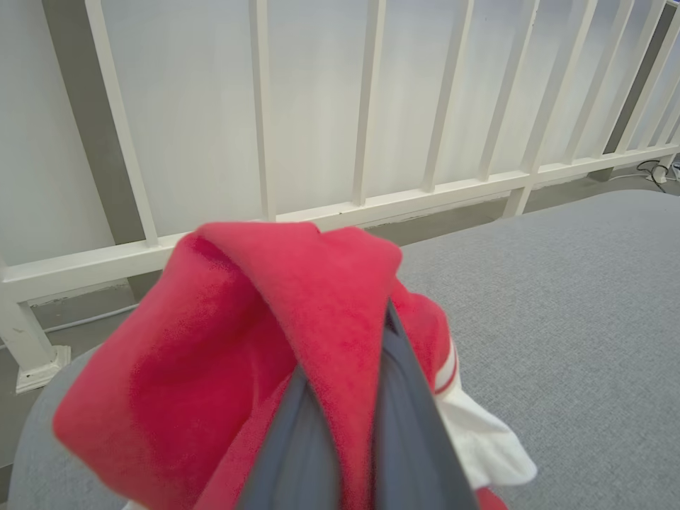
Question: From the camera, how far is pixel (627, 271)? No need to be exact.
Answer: 14 in

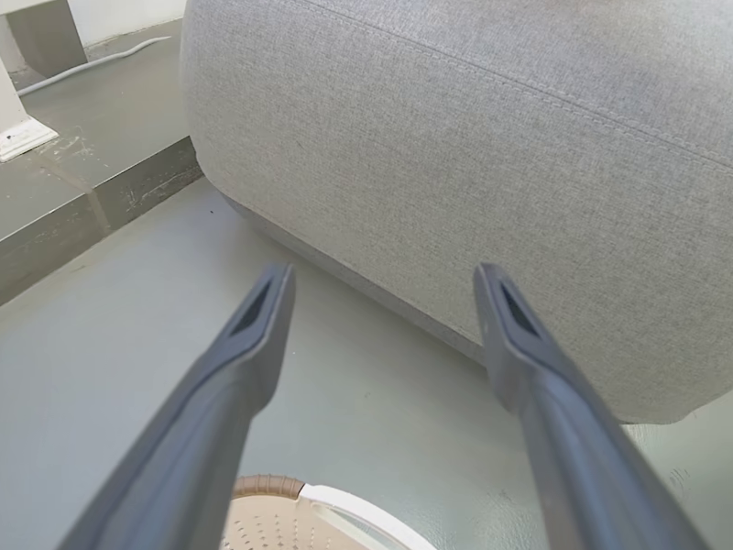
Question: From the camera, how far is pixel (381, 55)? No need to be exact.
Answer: 12 in

